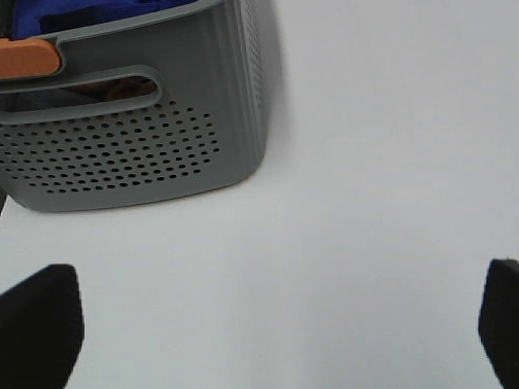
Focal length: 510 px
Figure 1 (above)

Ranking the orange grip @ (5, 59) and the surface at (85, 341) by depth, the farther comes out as the surface at (85, 341).
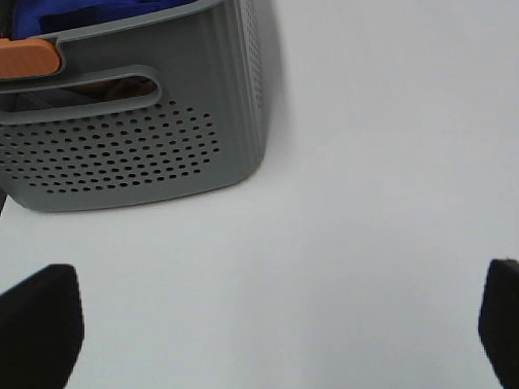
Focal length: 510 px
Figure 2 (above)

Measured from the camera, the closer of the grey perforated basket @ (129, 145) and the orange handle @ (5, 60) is the orange handle.
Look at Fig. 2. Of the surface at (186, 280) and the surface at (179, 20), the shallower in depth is the surface at (179, 20).
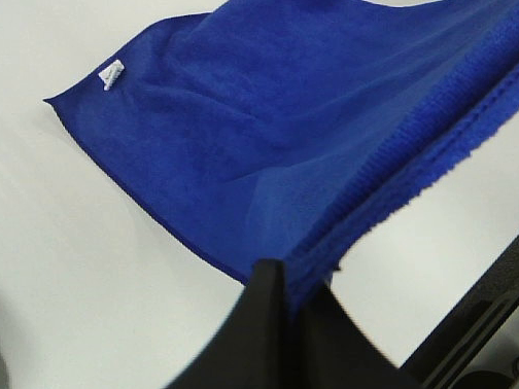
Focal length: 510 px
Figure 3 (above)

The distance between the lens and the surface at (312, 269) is 100 mm.
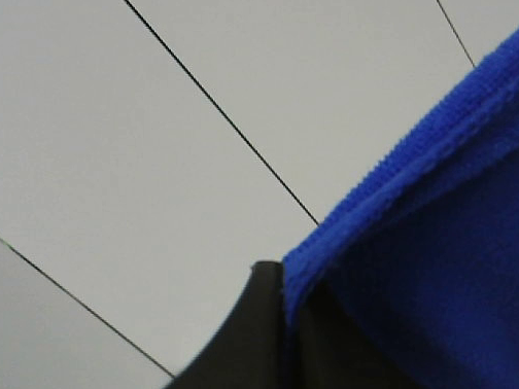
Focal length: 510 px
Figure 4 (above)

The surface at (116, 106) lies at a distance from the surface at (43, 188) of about 166 mm.
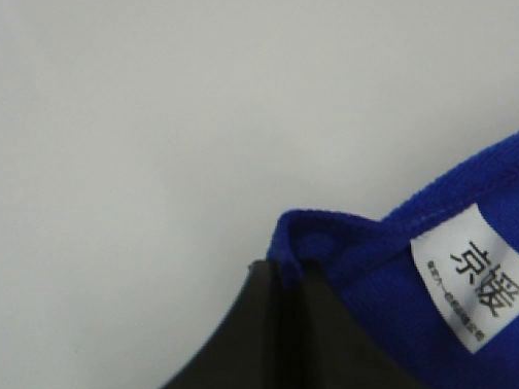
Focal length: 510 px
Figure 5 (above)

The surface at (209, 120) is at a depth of 287 mm.
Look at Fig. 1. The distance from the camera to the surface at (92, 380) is 371 mm.
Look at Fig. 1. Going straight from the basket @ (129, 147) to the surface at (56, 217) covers 124 mm.
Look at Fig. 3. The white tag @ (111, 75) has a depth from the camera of 509 mm.
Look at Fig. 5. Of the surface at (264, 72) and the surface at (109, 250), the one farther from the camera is the surface at (264, 72).
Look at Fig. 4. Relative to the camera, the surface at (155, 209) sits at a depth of 819 mm.
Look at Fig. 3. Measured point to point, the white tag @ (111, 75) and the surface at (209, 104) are 108 mm apart.
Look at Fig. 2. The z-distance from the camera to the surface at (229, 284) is 400 mm.
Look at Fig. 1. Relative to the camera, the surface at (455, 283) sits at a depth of 376 mm.
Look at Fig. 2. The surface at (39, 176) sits 408 mm from the camera.
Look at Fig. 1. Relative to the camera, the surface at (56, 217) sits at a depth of 461 mm.
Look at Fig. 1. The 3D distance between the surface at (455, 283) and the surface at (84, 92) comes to 297 mm.
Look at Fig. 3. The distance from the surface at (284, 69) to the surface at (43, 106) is 240 mm.
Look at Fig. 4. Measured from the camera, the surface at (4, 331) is 745 mm away.
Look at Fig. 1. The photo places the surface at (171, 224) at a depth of 441 mm.
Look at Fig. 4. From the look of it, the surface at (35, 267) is 810 mm from the camera.
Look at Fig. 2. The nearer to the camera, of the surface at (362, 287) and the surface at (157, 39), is the surface at (157, 39).
